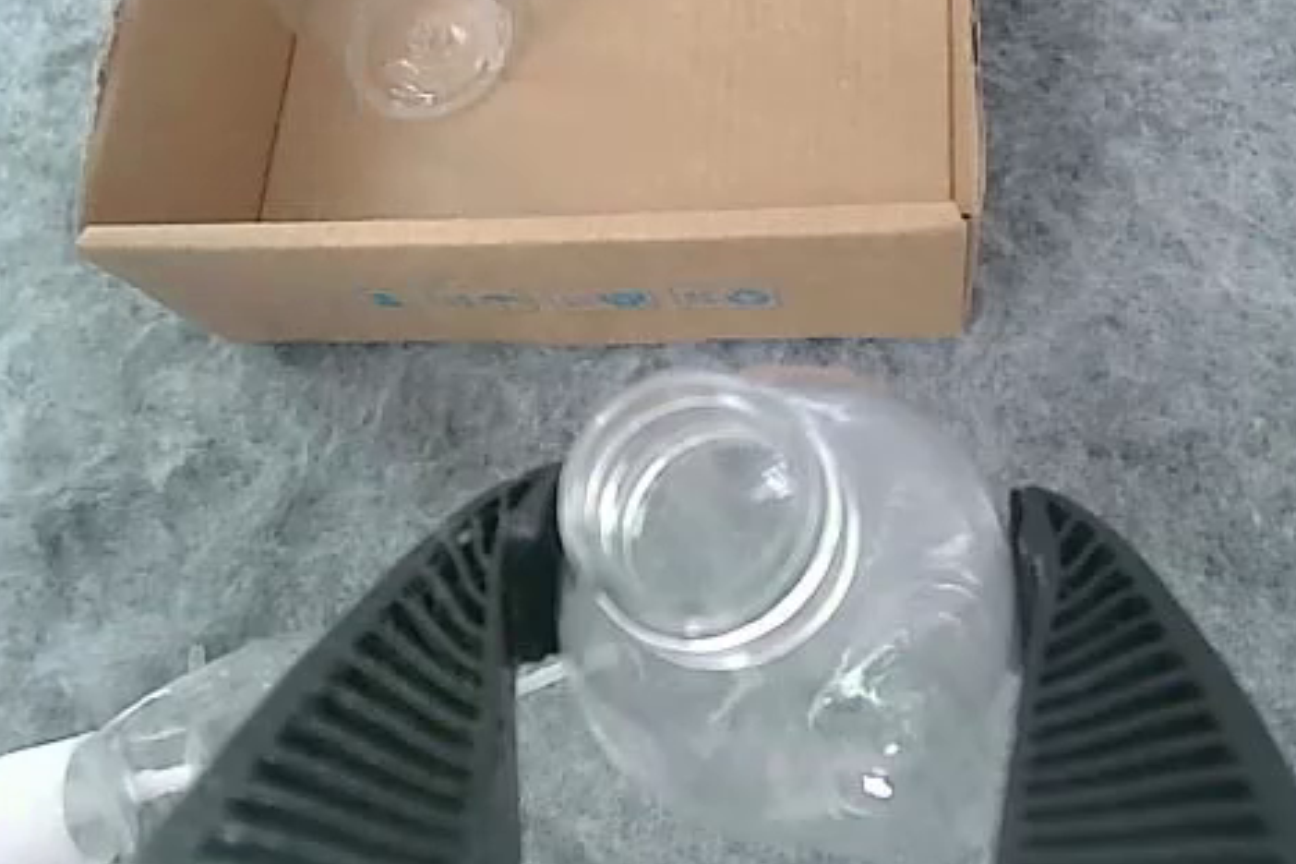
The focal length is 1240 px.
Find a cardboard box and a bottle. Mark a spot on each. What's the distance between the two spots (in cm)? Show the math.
Cardboard box: pixel (726, 145), depth ≈ 34.4 cm
Bottle: pixel (790, 602), depth ≈ 12.0 cm
Difference across the image ≈ 7.6 cm
Depth difference = 34.4 - 12.0 = 22.4 cm
Straight-line distance = sqrt(difference across the image^2 + depth difference^2) = sqrt(7.6^2 + 22.4^2) = 23.7 cm
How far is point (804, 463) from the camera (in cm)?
12.5
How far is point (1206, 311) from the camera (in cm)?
31.0
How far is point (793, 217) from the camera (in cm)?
25.5
